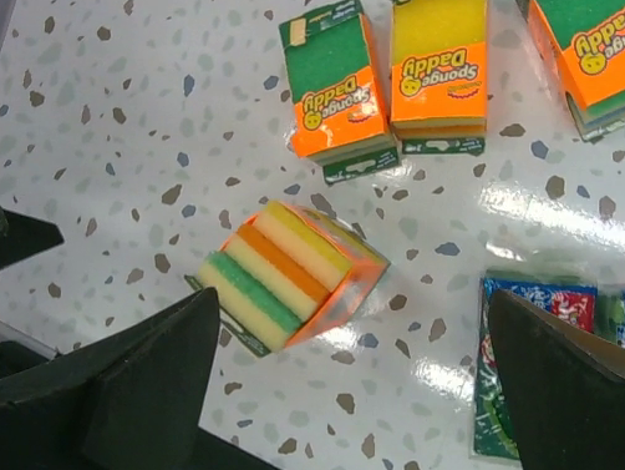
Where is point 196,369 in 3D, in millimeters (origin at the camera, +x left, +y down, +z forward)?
(30, 35, 131)

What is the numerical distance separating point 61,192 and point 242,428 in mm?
311

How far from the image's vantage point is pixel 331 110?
383mm

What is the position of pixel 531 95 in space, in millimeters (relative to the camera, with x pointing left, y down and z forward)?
(-175, -112, 378)

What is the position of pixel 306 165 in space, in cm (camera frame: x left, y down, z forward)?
(0.4, -6.2, 44.3)

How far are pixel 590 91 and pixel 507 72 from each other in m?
0.081

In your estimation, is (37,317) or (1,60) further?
(1,60)

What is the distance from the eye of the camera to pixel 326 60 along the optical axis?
0.391 meters

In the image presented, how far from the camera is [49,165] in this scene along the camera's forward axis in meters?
0.548

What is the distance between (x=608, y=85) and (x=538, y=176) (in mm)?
83

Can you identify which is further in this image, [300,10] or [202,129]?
[202,129]

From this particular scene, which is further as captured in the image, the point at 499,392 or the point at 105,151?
the point at 105,151

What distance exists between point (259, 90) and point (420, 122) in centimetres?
16.9

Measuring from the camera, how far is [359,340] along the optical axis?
41.6 cm

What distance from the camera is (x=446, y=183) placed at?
398 millimetres

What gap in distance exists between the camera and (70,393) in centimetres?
7.7

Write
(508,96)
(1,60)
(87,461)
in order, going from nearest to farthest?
(87,461) → (508,96) → (1,60)

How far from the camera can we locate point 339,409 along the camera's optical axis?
41.8 cm

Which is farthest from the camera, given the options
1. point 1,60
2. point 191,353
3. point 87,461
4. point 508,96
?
point 1,60

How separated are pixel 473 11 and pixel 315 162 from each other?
168 millimetres

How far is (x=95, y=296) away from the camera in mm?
516

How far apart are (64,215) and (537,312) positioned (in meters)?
0.528

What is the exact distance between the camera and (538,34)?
1.173ft
